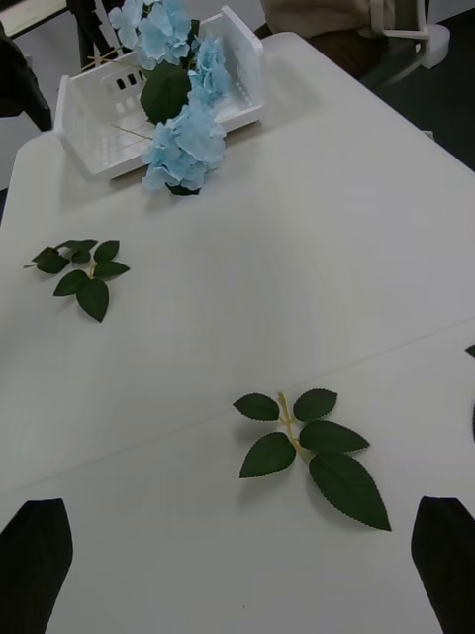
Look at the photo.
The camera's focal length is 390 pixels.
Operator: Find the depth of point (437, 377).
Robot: It's about 356 mm away.
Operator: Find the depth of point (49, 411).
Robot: It's about 457 mm away.
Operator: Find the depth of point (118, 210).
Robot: It's about 670 mm away.
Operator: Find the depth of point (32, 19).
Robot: It's about 1789 mm away.
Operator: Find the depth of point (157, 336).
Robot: It's about 479 mm away.
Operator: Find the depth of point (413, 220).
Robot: It's about 476 mm away.
